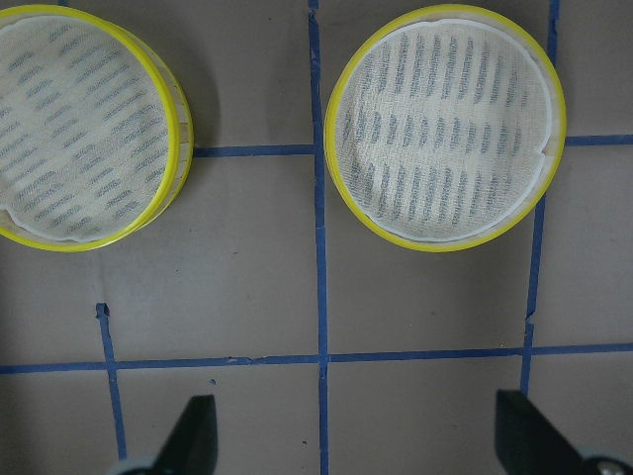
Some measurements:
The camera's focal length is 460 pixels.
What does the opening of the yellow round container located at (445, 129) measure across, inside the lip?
About 0.22 m
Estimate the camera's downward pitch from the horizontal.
About 77°
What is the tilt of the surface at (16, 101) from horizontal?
About 11°
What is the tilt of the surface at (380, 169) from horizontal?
About 5°
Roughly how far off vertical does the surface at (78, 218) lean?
About 76°
